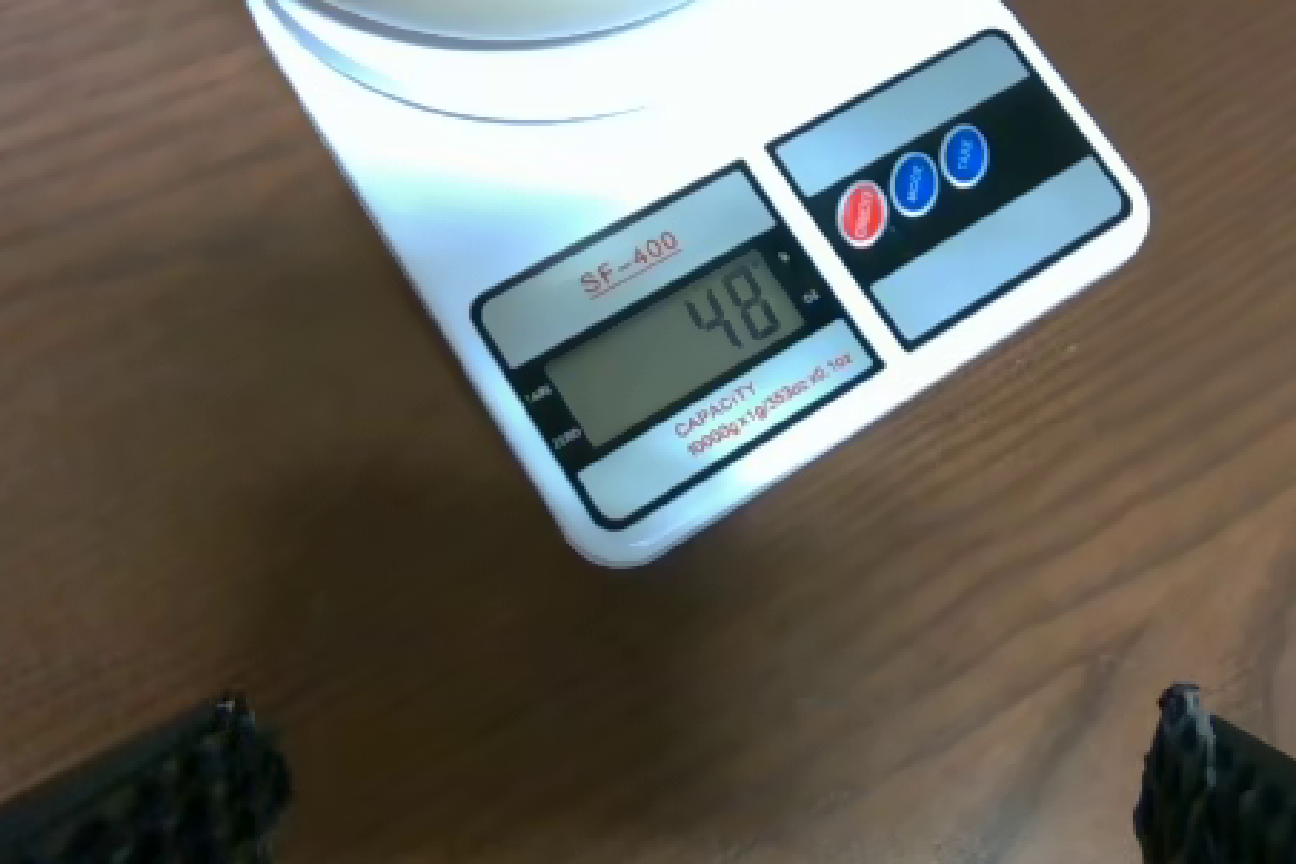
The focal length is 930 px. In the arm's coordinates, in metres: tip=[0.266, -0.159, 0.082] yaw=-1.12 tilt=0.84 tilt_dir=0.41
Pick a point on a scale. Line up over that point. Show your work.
Scale: pixel (630, 350)
Where the gripper would land: (689, 786)
Gap right in the image ≈ -0.014 m
Gap up in the image ≈ 0.082 m
Image right, in the arm's axes = (cos(yaw), sin(yaw)) = (cos(-1.12), sin(-1.12)) = (0.436, -0.900)
Image up, in the arm's axes = (-sin(yaw), cos(yaw)) = (0.900, 0.436)
Move = gap right * image right + gap up * image up = -0.014 * (0.436, -0.900) + 0.082 * (0.900, 0.436) = (0.068, 0.048) m
Goal = tip + move = (0.266, -0.159) + (0.068, 0.048) = (0.334, -0.111) m
Distance to move = sqrt(0.068^2 + 0.048^2) = 0.083 m
Lined up before the move (within 0.02 m)? 0.083 >= 0.02, so no
